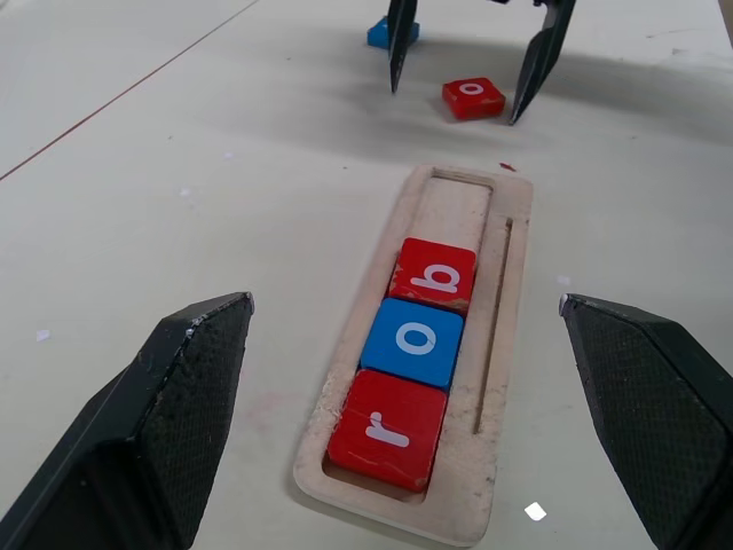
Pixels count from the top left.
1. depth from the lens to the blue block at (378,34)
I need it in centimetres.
32.3 centimetres.
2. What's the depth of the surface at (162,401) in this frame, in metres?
0.063 metres.
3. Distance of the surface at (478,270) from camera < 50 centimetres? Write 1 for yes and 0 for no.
1
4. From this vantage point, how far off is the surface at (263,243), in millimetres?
201 millimetres.
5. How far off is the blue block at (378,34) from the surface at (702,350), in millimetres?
317 millimetres.
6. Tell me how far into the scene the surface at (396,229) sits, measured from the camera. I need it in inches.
7.9 inches.
